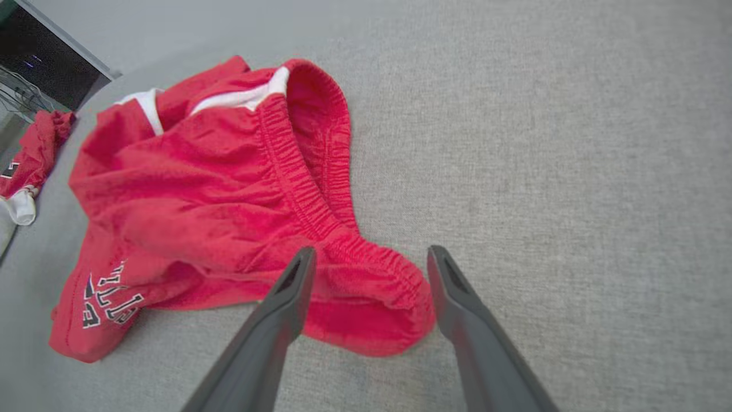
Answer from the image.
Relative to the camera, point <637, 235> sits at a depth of 11.1 cm.
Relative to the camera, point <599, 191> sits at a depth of 12.3 cm.
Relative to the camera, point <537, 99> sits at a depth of 15.7 cm.
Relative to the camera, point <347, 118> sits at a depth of 18.5 cm.
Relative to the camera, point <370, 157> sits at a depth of 17.3 cm.
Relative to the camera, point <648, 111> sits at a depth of 13.4 cm.
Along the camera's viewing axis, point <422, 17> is 23.5 cm out.
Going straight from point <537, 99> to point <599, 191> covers 6.4 cm.
